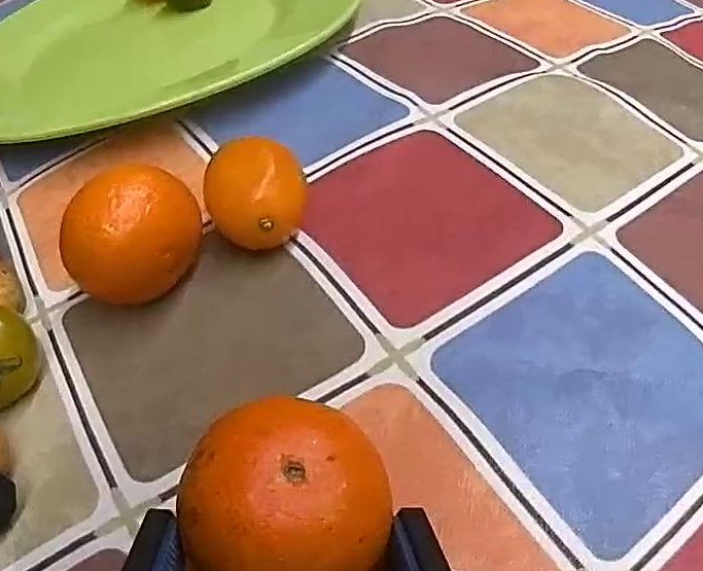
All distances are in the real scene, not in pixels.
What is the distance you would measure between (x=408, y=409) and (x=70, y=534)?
8.4 centimetres

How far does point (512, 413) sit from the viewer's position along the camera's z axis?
5.66 inches

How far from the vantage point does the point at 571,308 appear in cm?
16.4

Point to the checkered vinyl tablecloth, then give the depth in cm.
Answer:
(583, 367), 15.1 cm

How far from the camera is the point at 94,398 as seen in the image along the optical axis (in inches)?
6.00

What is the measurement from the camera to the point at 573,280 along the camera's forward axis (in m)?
0.171

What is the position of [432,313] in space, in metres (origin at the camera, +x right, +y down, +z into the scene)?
(0.021, 0.007, 0.165)

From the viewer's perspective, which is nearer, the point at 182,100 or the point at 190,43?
the point at 182,100

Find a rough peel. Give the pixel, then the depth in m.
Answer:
(284, 503), 0.099 m

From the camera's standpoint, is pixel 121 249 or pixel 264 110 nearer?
pixel 121 249

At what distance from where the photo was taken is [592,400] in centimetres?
14.5

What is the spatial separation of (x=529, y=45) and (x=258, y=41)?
0.122 metres

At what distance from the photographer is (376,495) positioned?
0.107 metres

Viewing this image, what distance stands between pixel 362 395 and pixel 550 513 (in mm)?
52

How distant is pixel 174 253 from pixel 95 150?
0.103 meters

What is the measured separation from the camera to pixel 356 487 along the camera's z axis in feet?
0.343

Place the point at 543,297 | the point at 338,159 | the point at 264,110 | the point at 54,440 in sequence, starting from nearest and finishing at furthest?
the point at 54,440 → the point at 543,297 → the point at 338,159 → the point at 264,110

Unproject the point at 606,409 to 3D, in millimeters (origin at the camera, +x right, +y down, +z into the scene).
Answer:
(62, 28, 142)

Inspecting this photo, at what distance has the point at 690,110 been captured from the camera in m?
0.232
